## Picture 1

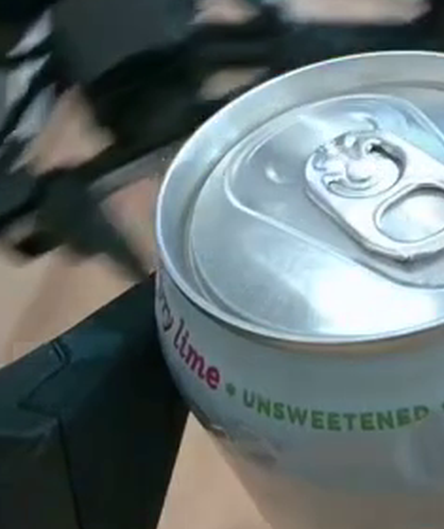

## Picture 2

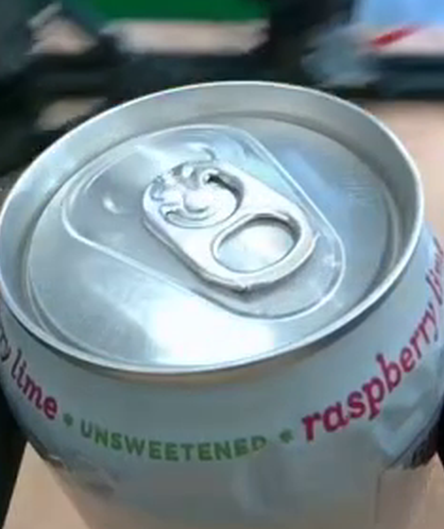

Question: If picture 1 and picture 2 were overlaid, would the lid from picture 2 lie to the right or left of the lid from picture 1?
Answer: left

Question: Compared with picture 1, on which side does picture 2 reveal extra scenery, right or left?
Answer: right

